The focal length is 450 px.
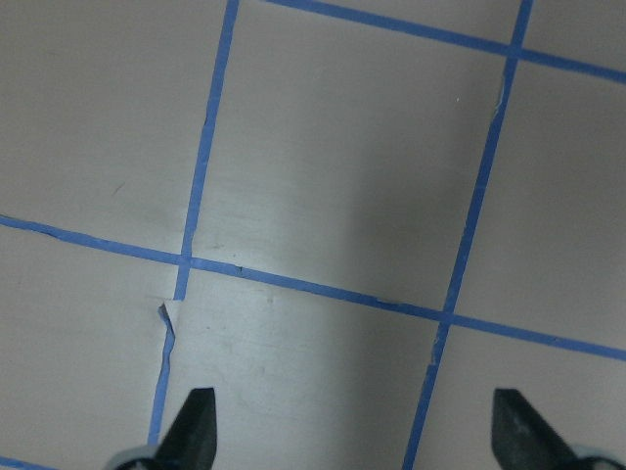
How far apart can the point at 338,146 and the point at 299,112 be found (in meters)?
0.046

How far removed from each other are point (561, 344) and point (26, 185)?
51.7 cm

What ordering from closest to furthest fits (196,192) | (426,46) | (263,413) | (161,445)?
(161,445), (426,46), (196,192), (263,413)

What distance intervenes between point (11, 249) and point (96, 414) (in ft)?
0.600

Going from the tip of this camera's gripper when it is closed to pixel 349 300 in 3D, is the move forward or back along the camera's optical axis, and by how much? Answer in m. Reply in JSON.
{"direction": "forward", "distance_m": 0.259}

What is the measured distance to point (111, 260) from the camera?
429 mm

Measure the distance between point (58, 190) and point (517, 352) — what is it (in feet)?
1.485

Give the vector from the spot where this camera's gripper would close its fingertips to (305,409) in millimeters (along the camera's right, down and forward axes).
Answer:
(-23, 112, 278)

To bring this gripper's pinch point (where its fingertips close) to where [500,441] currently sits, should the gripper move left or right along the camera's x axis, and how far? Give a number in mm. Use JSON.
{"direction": "right", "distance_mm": 45}

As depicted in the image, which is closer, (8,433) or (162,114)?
(162,114)

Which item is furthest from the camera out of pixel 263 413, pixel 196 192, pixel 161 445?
pixel 263 413

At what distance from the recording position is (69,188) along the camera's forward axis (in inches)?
16.56

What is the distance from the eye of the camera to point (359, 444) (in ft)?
1.443

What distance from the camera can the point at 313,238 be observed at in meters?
0.414

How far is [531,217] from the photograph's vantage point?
399 millimetres

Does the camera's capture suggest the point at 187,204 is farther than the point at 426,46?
Yes

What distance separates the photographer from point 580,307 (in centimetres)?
40.7

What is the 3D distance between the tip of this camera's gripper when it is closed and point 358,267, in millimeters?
257

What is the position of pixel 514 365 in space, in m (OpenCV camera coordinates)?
(0.182, 0.122, 0.419)

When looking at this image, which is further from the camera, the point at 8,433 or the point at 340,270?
the point at 8,433

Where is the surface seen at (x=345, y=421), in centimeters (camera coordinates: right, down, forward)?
(2.8, 18.1, 43.7)

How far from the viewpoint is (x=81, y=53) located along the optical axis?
1.318 ft

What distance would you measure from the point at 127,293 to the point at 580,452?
1.497ft

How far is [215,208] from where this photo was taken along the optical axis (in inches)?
16.34

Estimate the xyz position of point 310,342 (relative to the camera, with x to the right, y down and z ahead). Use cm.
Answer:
(-0.6, 10.2, 42.8)

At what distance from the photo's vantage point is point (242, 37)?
392 millimetres

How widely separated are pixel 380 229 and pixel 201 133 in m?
0.183
